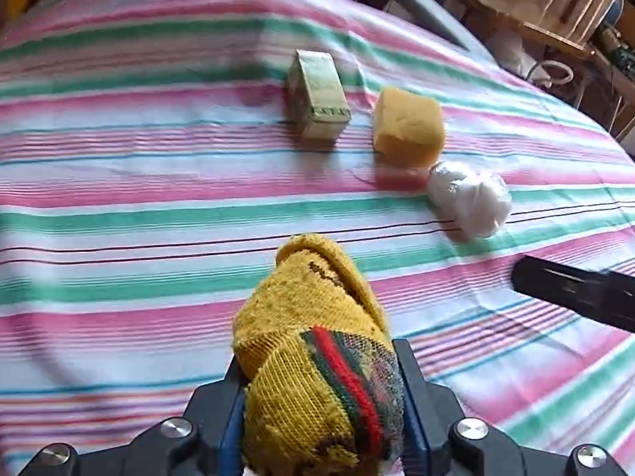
**Question:** Which is closer to where the photo was taken from, the striped cloth or the rolled yellow sock?
**Answer:** the rolled yellow sock

**Question:** I'm curious how long the white wad is. [cm]
**Answer:** approximately 7.0 centimeters

**Question:** Determine the distance from the yellow sponge at pixel (408, 127) to the rolled yellow sock at pixel (319, 376). [cm]
**Answer:** approximately 25.8 centimeters

